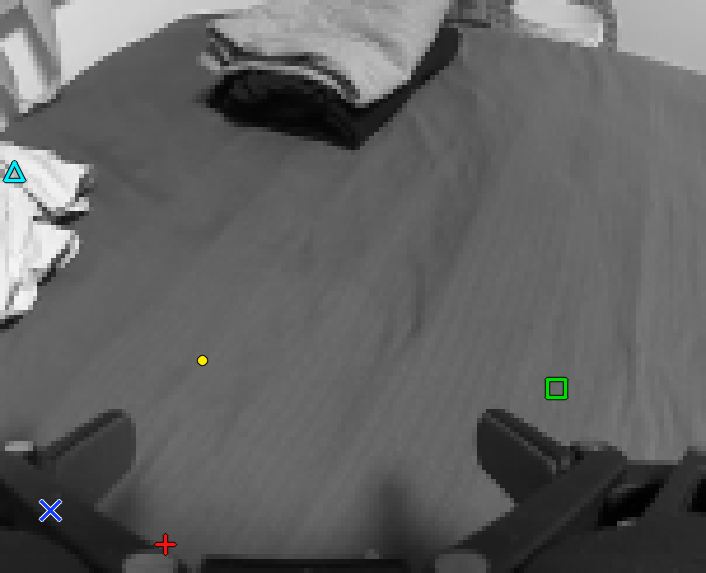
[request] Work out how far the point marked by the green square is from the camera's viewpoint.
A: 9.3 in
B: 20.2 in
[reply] A: 9.3 in
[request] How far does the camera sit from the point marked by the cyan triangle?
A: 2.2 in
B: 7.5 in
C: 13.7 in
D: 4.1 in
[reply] C: 13.7 in
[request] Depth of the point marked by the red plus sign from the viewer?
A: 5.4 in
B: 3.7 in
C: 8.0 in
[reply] C: 8.0 in
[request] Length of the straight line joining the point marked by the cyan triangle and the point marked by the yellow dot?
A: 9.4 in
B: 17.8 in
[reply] A: 9.4 in
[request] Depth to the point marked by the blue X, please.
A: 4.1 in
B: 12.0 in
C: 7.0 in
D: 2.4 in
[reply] D: 2.4 in
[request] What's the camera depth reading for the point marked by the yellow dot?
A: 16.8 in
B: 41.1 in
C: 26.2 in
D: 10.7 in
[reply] D: 10.7 in
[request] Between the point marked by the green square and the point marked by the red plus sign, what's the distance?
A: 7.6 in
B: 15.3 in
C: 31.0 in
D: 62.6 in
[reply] A: 7.6 in
